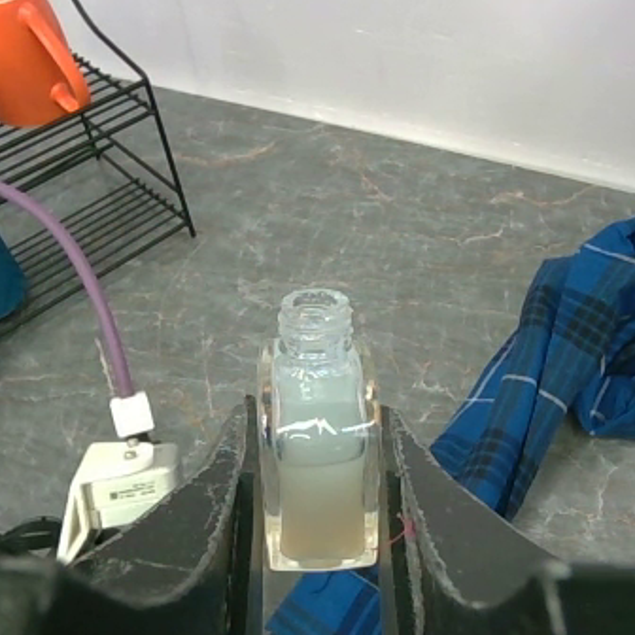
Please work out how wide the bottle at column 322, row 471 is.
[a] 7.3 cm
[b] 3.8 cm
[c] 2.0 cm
c
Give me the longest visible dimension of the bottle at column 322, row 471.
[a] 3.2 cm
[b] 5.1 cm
b
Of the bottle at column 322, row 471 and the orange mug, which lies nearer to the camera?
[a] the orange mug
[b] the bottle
b
